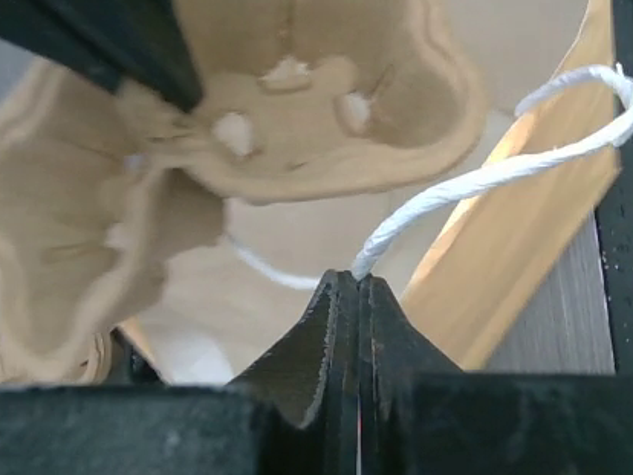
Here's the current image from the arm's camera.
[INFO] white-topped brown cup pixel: white-topped brown cup not visible
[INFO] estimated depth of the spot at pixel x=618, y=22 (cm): 42.6
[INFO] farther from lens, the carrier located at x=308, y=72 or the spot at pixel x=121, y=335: spot at pixel x=121, y=335
